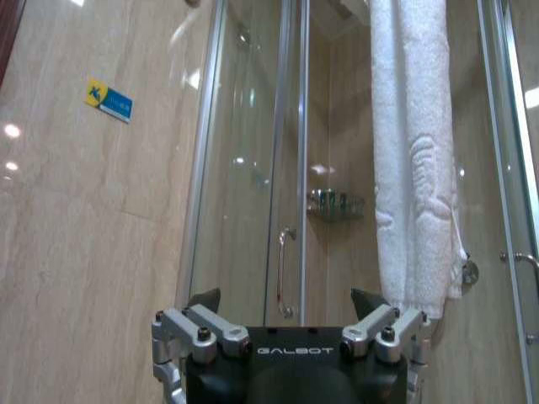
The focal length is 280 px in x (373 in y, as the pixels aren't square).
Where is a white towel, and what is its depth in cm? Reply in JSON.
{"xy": [422, 256], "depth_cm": 41.7}
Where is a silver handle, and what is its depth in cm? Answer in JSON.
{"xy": [287, 311], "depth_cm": 59.6}
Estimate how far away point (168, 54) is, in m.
0.948
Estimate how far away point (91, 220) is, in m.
0.726
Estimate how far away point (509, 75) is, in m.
0.762
